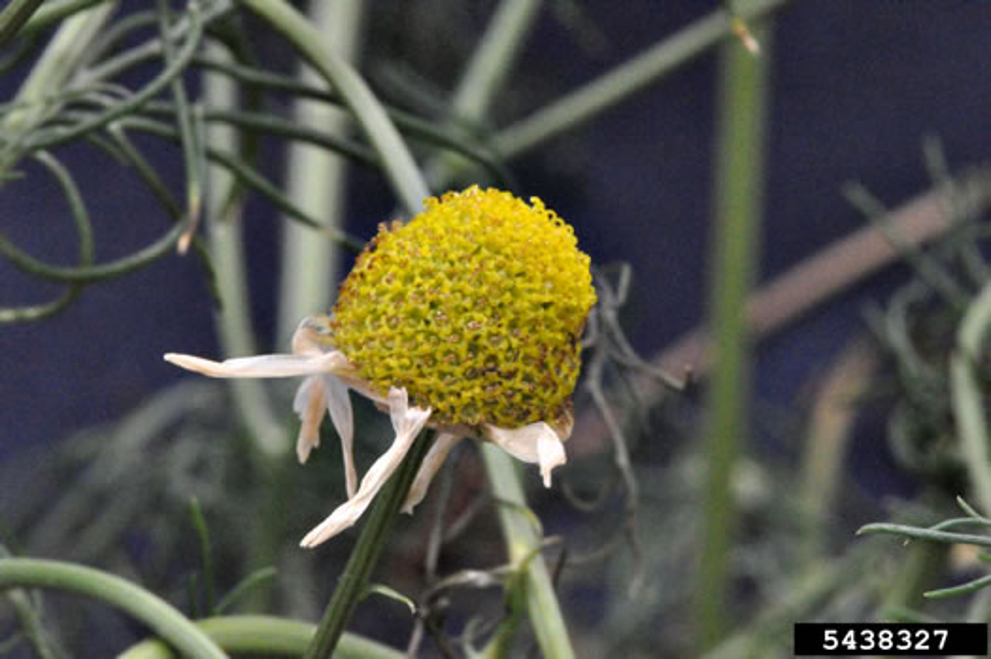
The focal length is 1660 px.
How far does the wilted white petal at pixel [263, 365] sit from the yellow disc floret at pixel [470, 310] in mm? Roughly 8 mm
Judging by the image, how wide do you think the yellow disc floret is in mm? Roughly 10 mm
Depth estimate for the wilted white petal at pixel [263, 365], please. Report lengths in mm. Roughly 65 mm
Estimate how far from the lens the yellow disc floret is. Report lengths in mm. Roughly 65 mm
